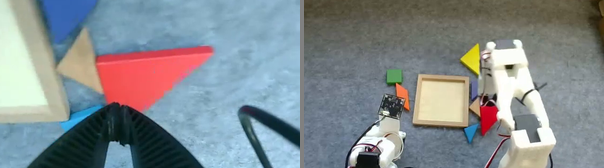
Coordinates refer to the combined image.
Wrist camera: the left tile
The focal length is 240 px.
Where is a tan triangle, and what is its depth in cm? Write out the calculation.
Pixel: (81, 65)
Endpoints: (56, 68), (95, 60)
Span in pixels = sqrt((95 - 56)^2 + (68 - 60)^2) = 40 px
Physical span: about 2.4 cm
Distance = focal length * physical span / span in pixels = 240 * 2.4 / 40 = 14.4 cm
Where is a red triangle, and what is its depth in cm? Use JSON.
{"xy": [146, 73], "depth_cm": 14.5}
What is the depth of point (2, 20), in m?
0.128
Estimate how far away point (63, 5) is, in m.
0.118
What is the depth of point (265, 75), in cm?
15.8
